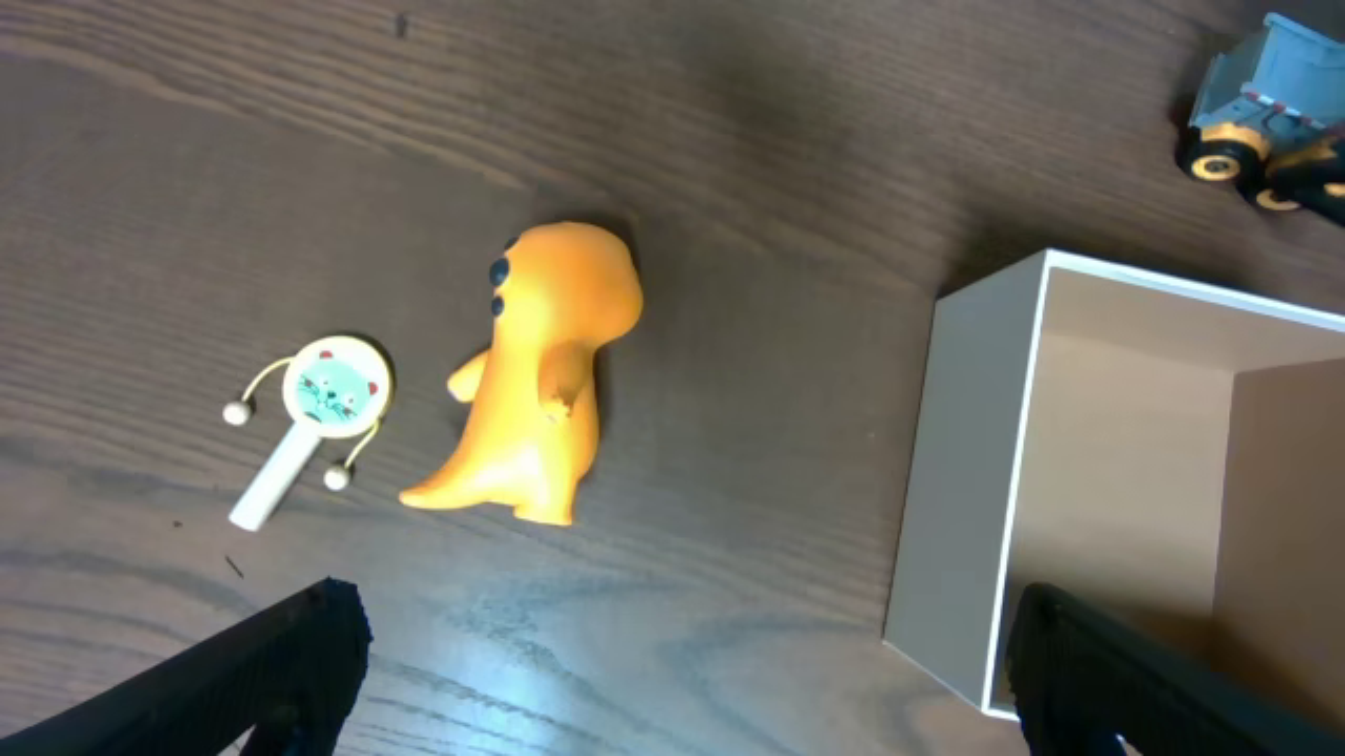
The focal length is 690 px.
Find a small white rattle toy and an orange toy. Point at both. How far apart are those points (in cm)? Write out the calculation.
Small white rattle toy: pixel (339, 376), depth ≈ 33.6 cm
Orange toy: pixel (568, 303), depth ≈ 29.8 cm
Difference across the image ≈ 12.4 cm
Depth difference = 33.6 - 29.8 = 3.8 cm
Total distance = sqrt(difference across the image^2 + depth difference^2) = sqrt(12.4^2 + 3.8^2) = 13.0 cm
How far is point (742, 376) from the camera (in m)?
0.362
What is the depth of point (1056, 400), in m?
0.375
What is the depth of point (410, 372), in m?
0.346
